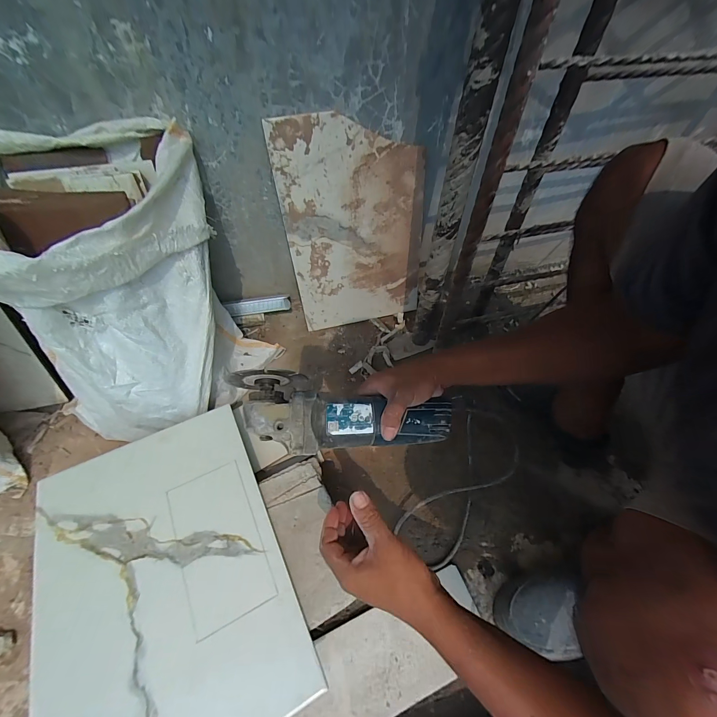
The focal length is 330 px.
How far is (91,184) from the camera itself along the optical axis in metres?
0.450

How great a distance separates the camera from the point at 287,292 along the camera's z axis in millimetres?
782

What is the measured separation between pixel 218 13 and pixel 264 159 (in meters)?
0.166

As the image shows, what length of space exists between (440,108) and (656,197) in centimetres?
36.1

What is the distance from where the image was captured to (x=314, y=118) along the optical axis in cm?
50.3

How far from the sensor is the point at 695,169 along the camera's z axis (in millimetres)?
326

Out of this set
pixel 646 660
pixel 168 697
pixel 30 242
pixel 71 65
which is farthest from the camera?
pixel 30 242

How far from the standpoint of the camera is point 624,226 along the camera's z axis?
360mm

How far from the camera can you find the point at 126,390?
1.686 ft

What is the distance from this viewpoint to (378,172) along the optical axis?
1.890ft

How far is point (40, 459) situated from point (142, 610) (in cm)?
37.3

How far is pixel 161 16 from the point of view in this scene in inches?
15.55

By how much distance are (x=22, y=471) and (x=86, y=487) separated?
0.201m

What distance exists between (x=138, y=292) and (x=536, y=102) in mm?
706

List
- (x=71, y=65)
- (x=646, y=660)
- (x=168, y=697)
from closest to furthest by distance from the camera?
1. (x=646, y=660)
2. (x=168, y=697)
3. (x=71, y=65)

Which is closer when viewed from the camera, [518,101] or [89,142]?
[518,101]

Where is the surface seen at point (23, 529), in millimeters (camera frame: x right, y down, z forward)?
(-538, 274, 521)

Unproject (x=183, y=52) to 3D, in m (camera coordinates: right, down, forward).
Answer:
(-0.223, -0.389, 0.421)

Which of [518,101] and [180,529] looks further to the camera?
[180,529]

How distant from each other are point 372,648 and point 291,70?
809mm

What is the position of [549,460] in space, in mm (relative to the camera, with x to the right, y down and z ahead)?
(360, 192, 615)

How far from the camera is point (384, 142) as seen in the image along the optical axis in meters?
0.551

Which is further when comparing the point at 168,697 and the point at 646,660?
the point at 168,697
